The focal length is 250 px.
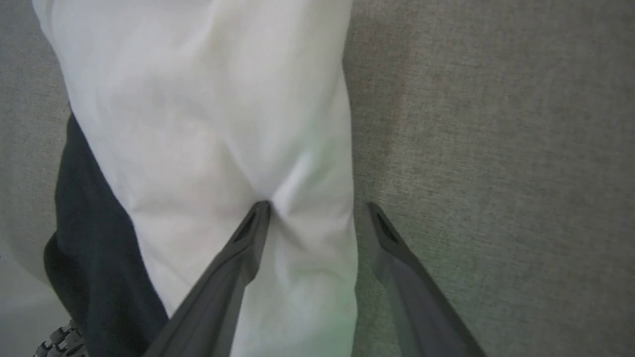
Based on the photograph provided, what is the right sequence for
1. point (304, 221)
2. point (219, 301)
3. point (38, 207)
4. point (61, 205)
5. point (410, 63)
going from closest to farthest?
point (219, 301) < point (304, 221) < point (410, 63) < point (61, 205) < point (38, 207)

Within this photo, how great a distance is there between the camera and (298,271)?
0.104m

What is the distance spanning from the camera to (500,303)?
0.108 metres

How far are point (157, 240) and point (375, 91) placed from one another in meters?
0.125

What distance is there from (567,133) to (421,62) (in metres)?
0.073

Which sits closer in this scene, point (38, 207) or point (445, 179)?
point (445, 179)

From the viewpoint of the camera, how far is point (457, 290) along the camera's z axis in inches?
4.40

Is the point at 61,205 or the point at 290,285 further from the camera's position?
the point at 61,205

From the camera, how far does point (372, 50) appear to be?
0.127m

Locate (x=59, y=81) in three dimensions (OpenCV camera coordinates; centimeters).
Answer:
(-19.0, -7.2, 17.4)

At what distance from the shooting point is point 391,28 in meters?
0.126

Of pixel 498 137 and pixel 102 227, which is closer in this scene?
pixel 498 137

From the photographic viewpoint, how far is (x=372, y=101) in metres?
0.123

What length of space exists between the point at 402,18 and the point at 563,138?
9.6cm

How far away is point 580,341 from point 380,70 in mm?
155

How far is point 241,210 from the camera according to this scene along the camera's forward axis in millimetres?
106

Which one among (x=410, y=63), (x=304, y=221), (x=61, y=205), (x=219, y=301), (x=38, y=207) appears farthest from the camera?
(x=38, y=207)

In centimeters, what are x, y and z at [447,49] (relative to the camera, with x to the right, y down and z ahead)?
(6.5, -6.3, 11.9)

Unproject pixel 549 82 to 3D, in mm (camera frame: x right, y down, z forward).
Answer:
(109, -45, 109)

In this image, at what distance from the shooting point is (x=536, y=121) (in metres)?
0.109

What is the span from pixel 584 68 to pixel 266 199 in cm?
15.9

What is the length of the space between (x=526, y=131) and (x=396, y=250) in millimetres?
87

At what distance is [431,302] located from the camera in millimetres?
64
